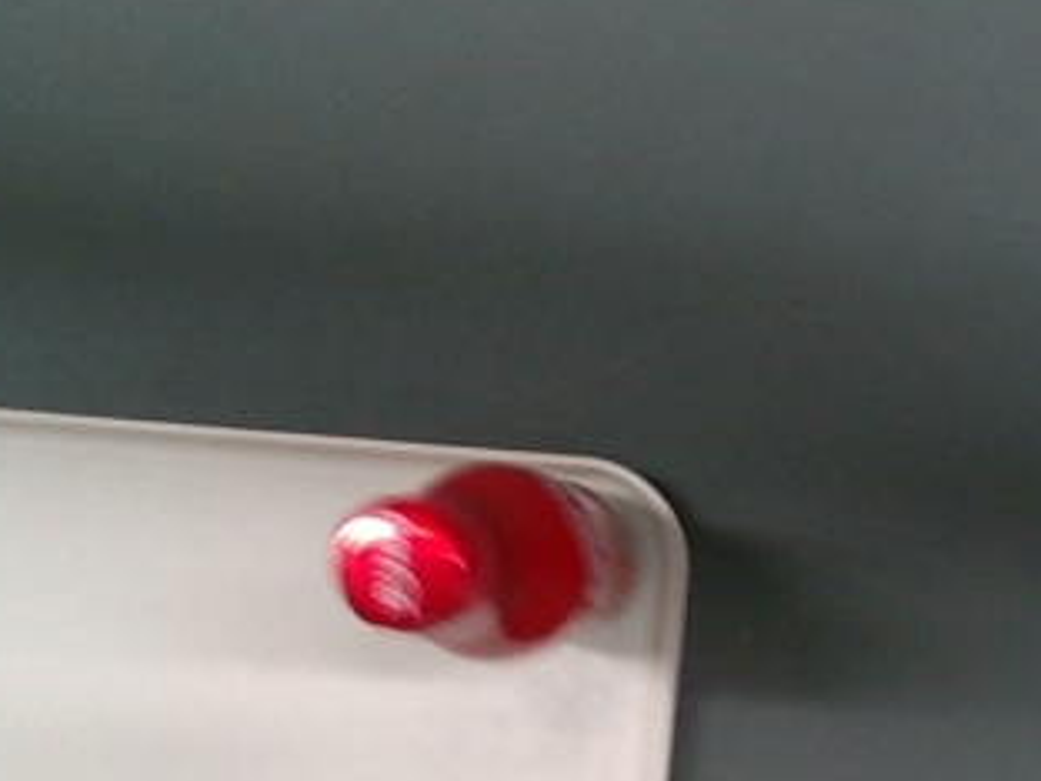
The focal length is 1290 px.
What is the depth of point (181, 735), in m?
0.45
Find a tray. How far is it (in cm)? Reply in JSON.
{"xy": [28, 742], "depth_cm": 45.2}
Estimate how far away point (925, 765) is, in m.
0.44
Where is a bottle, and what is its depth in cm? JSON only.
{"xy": [482, 565], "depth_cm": 29.4}
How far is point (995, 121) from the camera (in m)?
0.43
